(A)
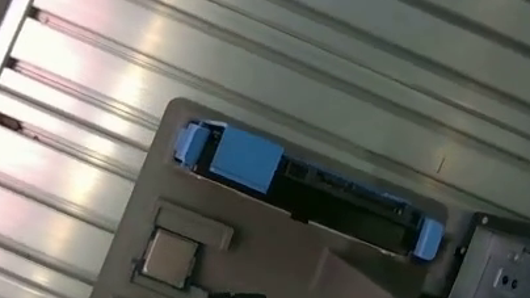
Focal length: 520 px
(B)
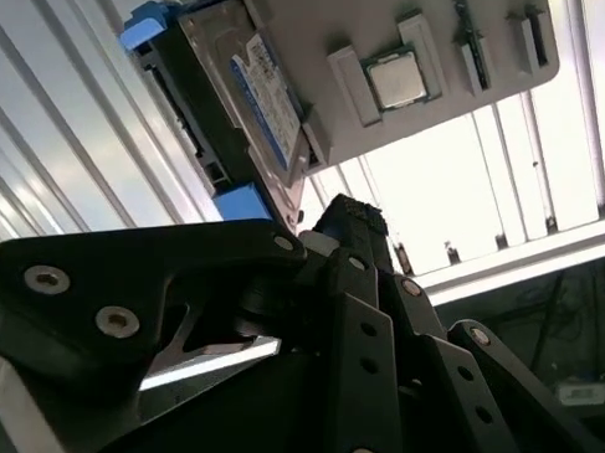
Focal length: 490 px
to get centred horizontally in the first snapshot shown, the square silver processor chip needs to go right.
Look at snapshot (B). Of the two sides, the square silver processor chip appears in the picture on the right.
